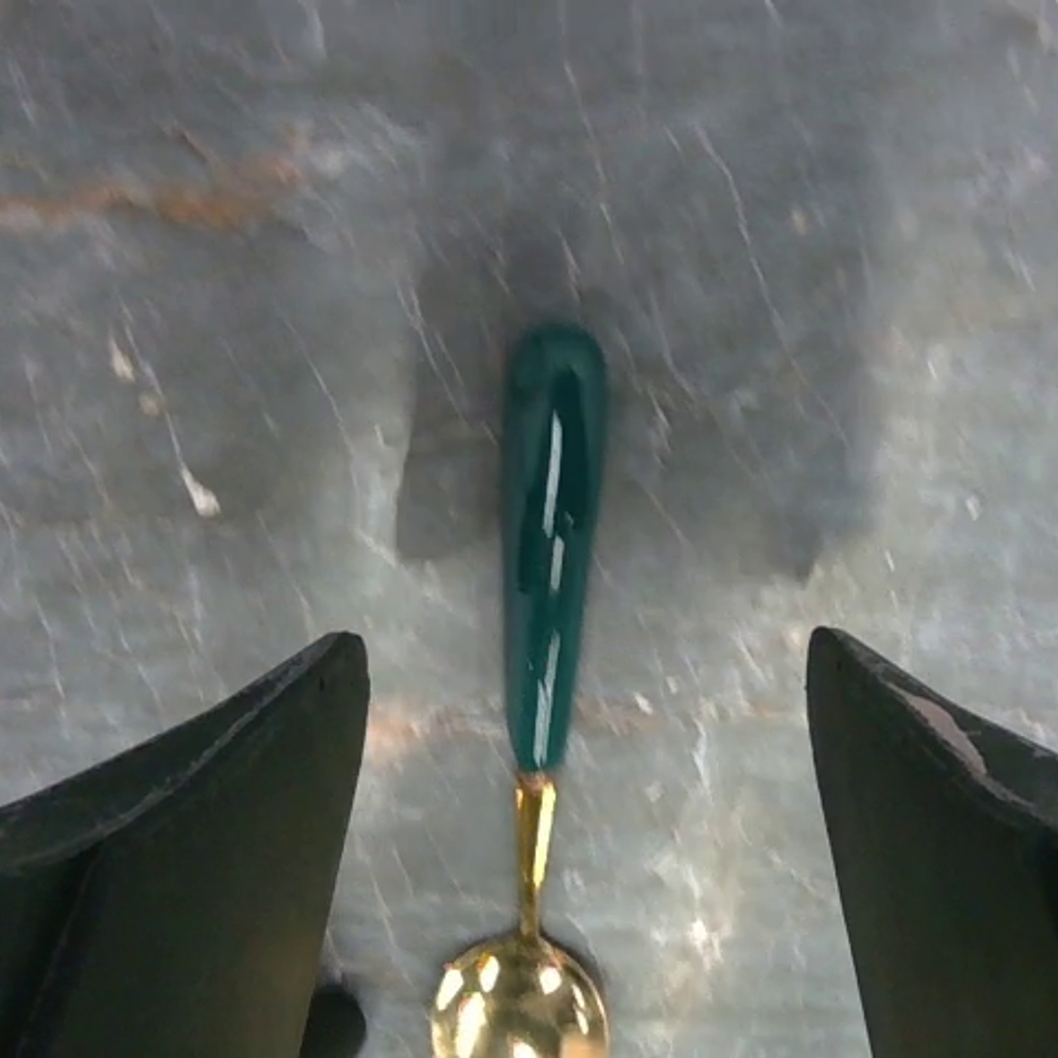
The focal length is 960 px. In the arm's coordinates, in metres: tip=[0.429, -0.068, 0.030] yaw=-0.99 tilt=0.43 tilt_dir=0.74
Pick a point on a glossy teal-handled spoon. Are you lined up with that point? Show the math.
Glossy teal-handled spoon: at (552, 552)
Going straight down, the gripper lands at: (588, 612)
Error right in the image ≈ -0.005 m
Error up in the image ≈ 0.014 m
Image right, in the arm's axes = (cos(yaw), sin(yaw)) = (cos(-0.99), sin(-0.99)) = (0.549, -0.836)
Image up, in the arm's axes = (-sin(yaw), cos(yaw)) = (0.836, 0.549)
Move = error right · image right + error up · image up = -0.005 · (0.549, -0.836) + 0.014 · (0.836, 0.549) = (0.009, 0.012) m
Goal = tip + move = (0.429, -0.068) + (0.009, 0.012) = (0.438, -0.056) m
Distance to move = √(0.009² + 0.012²) = 0.015 m
Lined up (within 0.02 m)? 0.015 < 0.02, so yes
